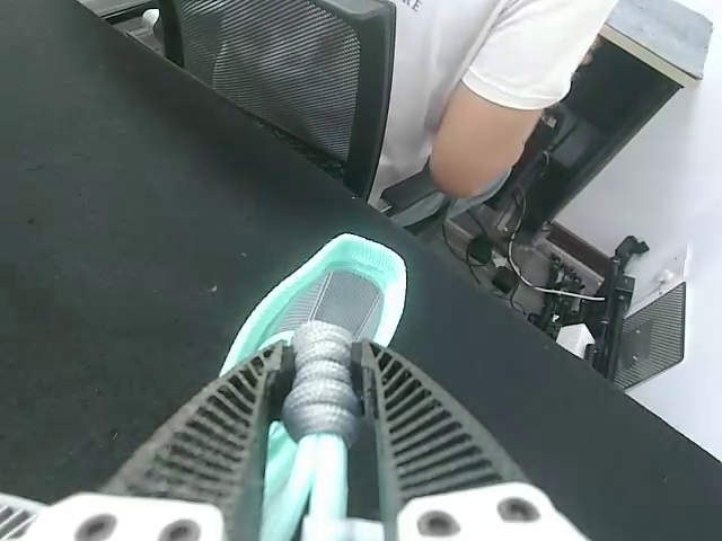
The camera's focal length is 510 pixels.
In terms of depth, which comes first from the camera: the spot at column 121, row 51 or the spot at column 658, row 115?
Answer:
the spot at column 121, row 51
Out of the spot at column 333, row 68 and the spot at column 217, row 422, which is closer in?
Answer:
the spot at column 217, row 422
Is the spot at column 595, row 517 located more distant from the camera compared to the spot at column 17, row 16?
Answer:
no
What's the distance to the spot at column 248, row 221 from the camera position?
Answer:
18 inches
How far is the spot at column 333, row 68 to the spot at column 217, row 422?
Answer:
18 inches
